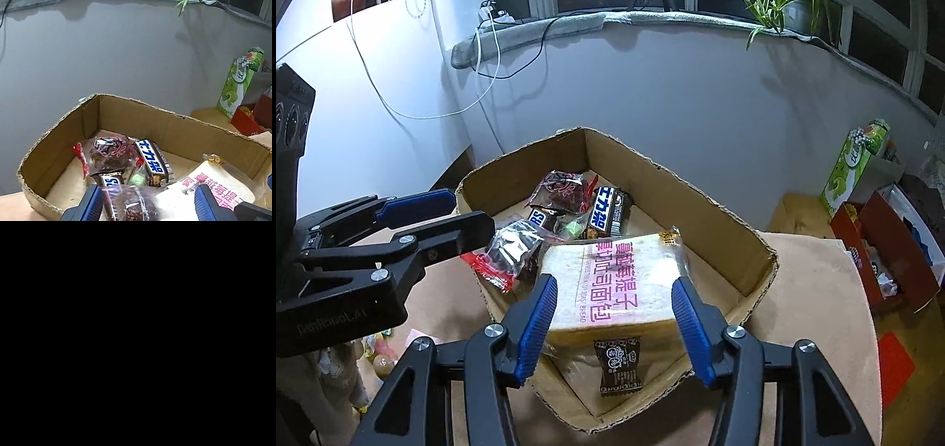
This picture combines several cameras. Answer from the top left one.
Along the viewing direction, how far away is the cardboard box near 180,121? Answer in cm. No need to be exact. 26cm
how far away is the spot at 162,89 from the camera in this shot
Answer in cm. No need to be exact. 72cm
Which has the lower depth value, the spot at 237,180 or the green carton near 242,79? the spot at 237,180
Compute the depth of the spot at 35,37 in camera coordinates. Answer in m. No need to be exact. 0.47m
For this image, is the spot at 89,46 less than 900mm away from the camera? yes
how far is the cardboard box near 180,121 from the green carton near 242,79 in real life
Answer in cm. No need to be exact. 63cm
